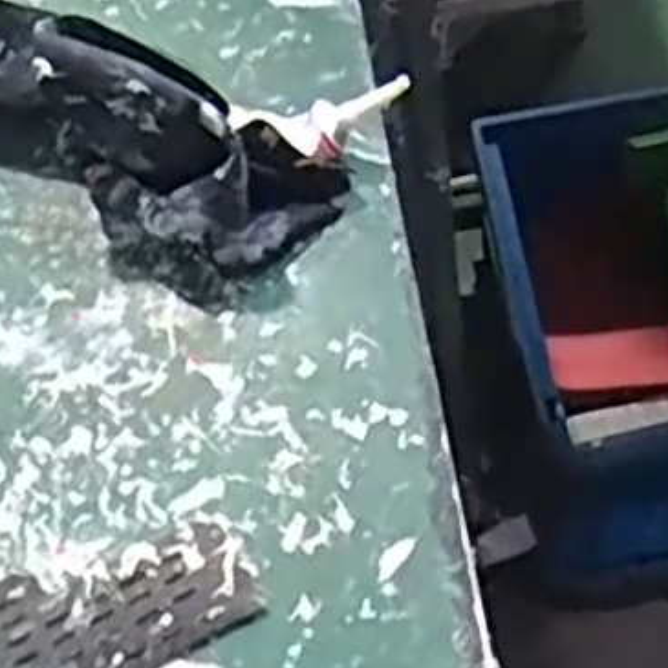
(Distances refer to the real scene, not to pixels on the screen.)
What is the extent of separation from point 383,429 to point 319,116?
138 millimetres

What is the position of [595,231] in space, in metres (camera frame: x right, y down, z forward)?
(0.235, -0.092, 1.128)

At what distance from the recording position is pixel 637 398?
1115 millimetres

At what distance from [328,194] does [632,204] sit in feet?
2.196

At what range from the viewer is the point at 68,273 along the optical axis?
514 millimetres

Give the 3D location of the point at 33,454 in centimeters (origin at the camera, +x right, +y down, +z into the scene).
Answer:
(-11.0, 4.4, 47.4)

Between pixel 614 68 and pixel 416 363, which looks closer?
pixel 416 363

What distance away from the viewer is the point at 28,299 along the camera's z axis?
0.509 m

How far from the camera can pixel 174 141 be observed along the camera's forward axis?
48.7 centimetres

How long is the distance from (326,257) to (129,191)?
0.083 meters

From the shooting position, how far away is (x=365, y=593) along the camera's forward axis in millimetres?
435

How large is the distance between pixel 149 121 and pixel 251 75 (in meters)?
0.099

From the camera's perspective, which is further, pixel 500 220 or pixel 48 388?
pixel 500 220

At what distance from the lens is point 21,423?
48.1cm

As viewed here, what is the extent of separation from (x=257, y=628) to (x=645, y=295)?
2.549ft

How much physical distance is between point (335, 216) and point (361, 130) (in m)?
0.048

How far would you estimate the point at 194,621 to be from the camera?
0.434 meters

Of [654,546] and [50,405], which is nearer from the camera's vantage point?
[50,405]

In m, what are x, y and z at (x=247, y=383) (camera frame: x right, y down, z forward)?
(-0.032, 0.018, 0.479)

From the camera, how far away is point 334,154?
51.4cm

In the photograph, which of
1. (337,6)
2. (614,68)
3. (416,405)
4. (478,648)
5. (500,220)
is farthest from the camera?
(614,68)

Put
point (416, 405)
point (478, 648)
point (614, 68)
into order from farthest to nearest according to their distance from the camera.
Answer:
point (614, 68) → point (416, 405) → point (478, 648)

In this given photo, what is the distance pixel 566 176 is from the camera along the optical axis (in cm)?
112.8
